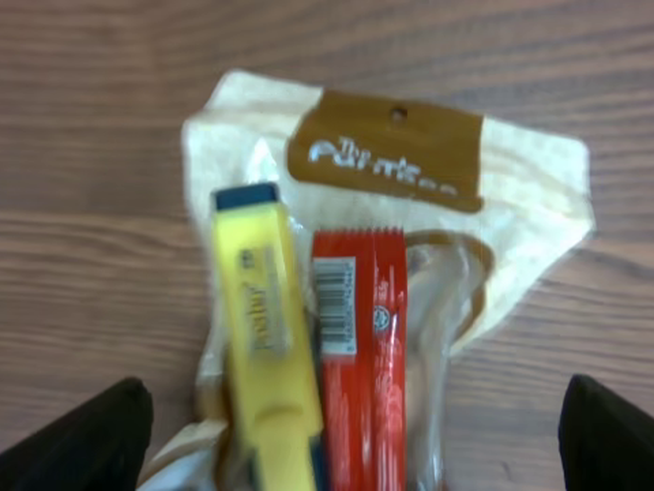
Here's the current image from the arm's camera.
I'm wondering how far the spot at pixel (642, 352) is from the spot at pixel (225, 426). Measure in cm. Measured point to point, the spot at pixel (225, 426) and the spot at pixel (642, 352) are 16.9 cm apart.
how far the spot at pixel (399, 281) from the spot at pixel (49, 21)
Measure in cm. The direct distance between the spot at pixel (399, 281) and the spot at pixel (49, 21) works out to 20.6 cm.
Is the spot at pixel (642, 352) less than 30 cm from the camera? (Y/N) Y
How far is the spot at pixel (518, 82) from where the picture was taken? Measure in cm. The spot at pixel (518, 82) is at a depth of 18.9 cm.
